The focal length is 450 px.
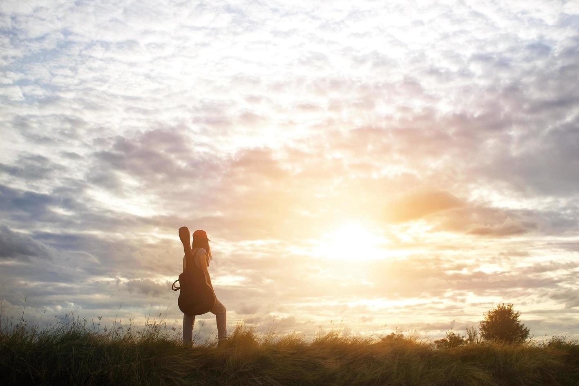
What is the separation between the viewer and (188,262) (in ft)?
33.0

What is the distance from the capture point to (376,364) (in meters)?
10.2

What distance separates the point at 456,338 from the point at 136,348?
15.1 meters

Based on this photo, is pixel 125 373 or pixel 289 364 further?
pixel 289 364

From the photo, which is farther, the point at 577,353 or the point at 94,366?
the point at 577,353

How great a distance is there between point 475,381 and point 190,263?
23.3ft

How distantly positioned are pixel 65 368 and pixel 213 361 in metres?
2.66

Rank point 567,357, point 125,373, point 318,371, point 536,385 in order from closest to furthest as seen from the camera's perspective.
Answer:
point 125,373, point 318,371, point 536,385, point 567,357

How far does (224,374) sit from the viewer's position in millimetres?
8741

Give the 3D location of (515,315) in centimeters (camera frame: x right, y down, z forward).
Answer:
(1122, 612, 2224)

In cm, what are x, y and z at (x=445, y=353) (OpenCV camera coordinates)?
(421, 433, 1209)

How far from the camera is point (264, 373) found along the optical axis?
8.85m

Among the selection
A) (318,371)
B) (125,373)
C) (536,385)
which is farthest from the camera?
(536,385)

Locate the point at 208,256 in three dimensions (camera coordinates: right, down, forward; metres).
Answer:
(-1.84, 1.47, 10.24)

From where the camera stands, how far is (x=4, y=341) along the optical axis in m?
8.57

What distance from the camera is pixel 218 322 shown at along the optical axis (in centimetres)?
1004

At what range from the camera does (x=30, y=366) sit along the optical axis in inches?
311

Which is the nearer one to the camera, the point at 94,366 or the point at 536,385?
the point at 94,366

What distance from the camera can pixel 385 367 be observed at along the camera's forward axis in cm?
1003

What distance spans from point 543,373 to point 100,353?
37.4 feet

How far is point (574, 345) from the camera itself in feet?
51.5

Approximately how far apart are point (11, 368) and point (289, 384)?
5018mm

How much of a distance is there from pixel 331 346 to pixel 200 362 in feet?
11.6
